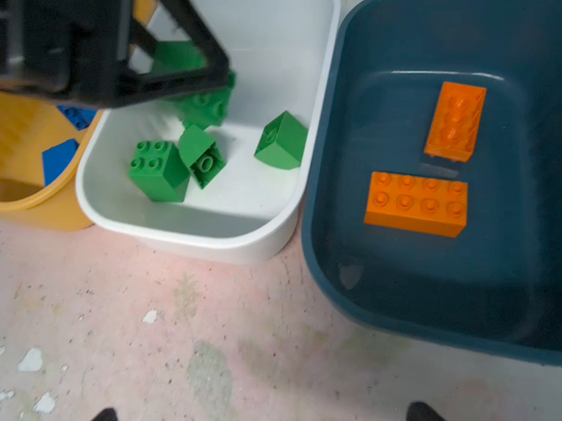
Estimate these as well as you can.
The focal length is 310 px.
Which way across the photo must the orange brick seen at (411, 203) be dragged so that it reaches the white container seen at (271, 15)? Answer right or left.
Left.
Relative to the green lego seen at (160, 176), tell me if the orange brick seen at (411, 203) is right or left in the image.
Right.
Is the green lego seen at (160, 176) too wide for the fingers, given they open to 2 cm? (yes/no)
Yes.
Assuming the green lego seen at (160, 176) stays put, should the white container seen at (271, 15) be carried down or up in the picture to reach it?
Down.
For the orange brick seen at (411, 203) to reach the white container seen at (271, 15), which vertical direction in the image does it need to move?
Up.
